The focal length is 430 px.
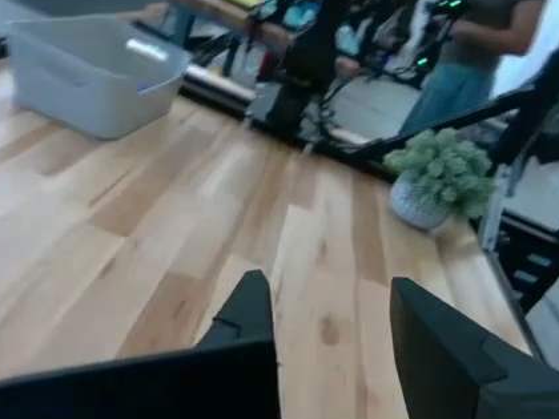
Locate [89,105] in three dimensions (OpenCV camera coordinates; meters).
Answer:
(-0.202, -0.111, 0.493)

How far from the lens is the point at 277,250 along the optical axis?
45.7cm

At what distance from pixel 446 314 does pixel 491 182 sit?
1.826 feet

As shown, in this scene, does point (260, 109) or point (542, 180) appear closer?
point (260, 109)

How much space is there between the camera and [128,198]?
1.450ft

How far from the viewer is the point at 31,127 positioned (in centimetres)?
48.6

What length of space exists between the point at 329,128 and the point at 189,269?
443 millimetres

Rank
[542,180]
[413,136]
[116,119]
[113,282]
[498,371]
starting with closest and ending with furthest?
1. [498,371]
2. [113,282]
3. [116,119]
4. [413,136]
5. [542,180]

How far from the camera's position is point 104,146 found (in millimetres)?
506

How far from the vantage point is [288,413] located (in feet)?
0.974

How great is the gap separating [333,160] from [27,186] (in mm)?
451

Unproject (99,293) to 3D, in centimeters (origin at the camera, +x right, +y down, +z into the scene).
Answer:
(-13.2, 6.2, 33.3)

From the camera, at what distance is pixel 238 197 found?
519 mm

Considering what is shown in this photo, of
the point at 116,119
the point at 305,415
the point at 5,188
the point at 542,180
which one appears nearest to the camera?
the point at 305,415

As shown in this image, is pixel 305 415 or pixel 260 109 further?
pixel 260 109

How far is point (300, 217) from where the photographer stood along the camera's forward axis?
0.529 metres

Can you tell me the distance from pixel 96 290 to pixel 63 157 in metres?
0.187

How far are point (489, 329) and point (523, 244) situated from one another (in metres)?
0.367

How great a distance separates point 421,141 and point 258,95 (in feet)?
1.031

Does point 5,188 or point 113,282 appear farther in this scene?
point 5,188

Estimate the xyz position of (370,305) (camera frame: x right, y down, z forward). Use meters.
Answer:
(0.094, 0.098, 0.432)

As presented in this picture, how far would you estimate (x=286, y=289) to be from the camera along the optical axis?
0.410 metres

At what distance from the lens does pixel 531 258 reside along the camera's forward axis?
76.5cm
